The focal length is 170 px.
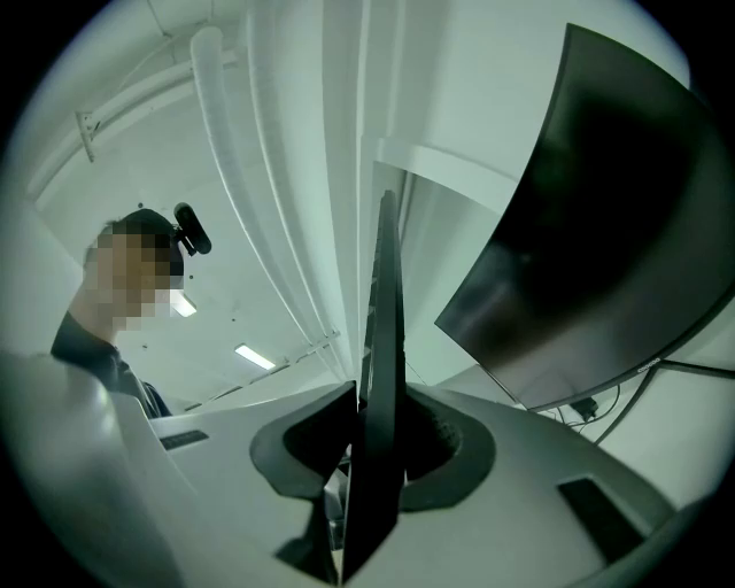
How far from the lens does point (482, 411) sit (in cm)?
5.9

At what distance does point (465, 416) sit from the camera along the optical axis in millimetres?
59

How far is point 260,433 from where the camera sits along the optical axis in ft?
0.162

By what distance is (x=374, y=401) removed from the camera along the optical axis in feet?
0.263

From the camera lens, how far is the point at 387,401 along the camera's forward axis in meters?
0.080

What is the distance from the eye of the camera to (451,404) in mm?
69

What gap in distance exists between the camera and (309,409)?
6.8 cm
